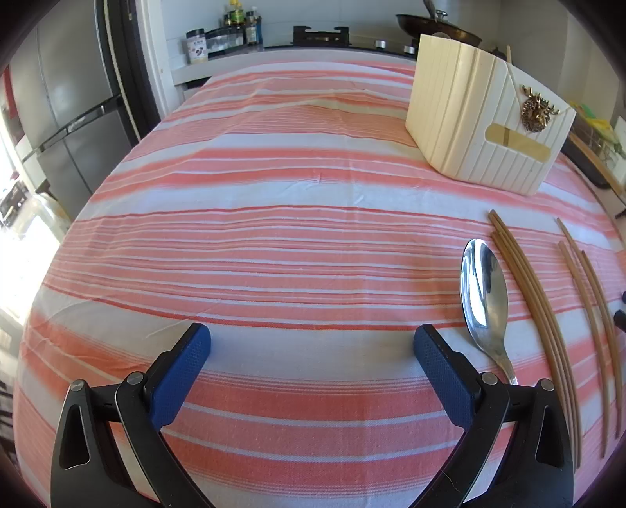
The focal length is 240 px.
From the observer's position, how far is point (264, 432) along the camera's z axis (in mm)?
83

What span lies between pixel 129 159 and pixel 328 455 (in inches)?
14.30

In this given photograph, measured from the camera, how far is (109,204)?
0.175 meters

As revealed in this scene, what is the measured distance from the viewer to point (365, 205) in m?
0.160

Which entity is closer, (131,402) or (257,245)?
(131,402)

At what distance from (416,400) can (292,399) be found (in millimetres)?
57

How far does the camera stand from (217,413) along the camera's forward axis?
0.283 ft

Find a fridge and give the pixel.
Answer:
(74, 97)

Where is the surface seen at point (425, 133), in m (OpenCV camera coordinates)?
(0.112, -0.123, 0.197)

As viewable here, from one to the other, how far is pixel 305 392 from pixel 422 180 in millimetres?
178

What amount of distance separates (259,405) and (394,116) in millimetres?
332

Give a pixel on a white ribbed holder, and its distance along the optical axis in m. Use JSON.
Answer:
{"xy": [481, 114], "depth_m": 0.129}

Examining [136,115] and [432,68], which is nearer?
[432,68]

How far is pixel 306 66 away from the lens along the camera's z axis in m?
0.417

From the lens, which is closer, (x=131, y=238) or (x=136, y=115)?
(x=131, y=238)

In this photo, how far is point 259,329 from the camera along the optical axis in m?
0.111

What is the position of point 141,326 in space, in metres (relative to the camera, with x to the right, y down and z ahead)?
(-0.096, 0.038, 0.108)

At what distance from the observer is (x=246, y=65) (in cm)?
44.2

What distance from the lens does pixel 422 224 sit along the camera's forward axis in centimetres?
15.1

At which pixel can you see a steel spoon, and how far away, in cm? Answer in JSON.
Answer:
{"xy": [483, 296], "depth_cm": 10.0}
